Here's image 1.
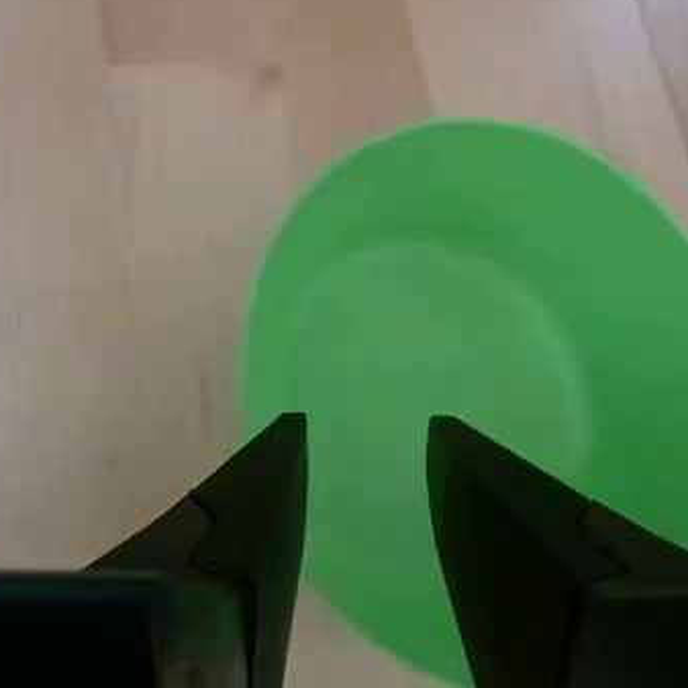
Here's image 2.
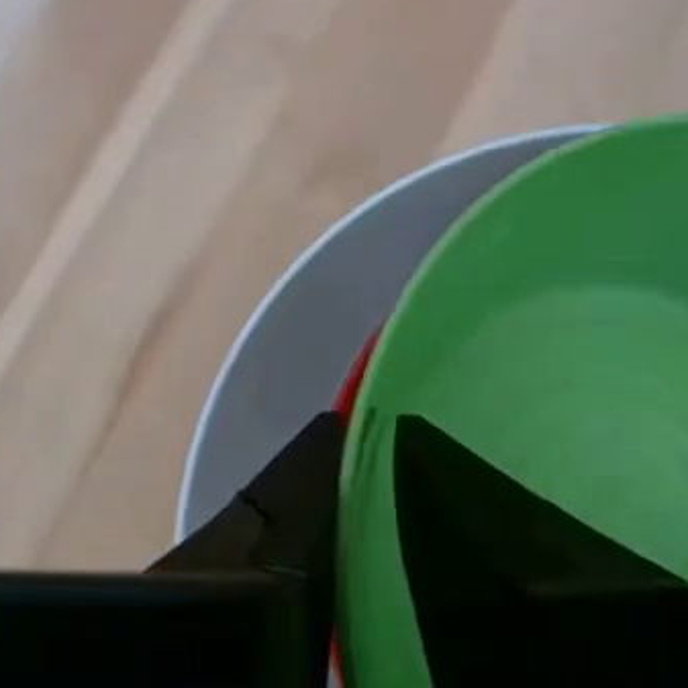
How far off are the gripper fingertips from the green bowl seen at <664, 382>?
5.8 cm
